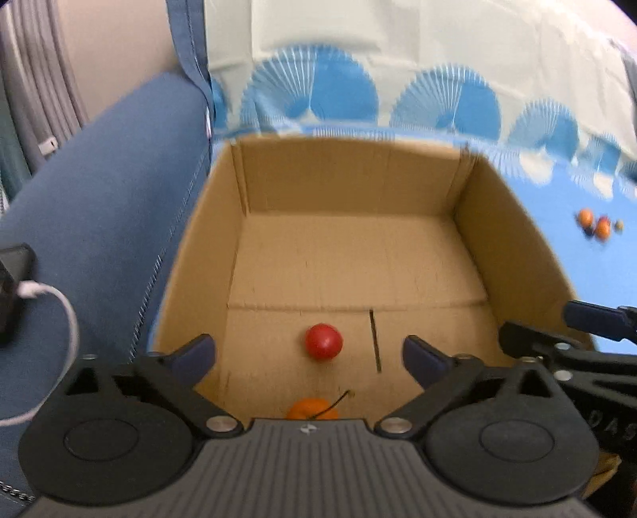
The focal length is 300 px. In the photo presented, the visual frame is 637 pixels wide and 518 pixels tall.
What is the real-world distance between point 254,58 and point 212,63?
82 mm

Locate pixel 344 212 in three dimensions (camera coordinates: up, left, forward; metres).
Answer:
(0.064, -0.041, 0.355)

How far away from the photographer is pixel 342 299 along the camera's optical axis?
0.926 feet

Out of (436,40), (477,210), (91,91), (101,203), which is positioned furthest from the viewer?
(91,91)

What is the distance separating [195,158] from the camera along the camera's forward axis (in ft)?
1.358

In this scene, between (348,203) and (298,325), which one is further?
(348,203)

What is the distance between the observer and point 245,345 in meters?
0.249

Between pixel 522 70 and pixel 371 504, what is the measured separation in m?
0.778

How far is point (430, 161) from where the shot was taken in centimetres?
29.6

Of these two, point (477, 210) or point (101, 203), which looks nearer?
point (101, 203)

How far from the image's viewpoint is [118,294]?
220mm

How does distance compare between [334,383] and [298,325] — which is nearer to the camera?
[334,383]

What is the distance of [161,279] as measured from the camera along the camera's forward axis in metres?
0.304

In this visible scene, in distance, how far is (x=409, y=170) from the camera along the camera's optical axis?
1.010 ft

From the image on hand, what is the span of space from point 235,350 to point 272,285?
75 millimetres

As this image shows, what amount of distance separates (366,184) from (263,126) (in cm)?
30.5

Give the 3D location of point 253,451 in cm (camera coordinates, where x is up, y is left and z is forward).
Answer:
(-3.8, 1.2, 5.1)

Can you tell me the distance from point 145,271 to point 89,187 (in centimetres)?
10.6

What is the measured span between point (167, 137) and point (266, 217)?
18.0 cm

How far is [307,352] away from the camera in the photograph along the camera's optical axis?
0.247 metres

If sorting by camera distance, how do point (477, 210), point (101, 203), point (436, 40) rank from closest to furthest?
1. point (101, 203)
2. point (477, 210)
3. point (436, 40)

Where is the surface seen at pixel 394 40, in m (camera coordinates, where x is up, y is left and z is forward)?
(0.424, -0.157, 0.422)

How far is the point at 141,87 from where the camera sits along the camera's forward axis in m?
0.418
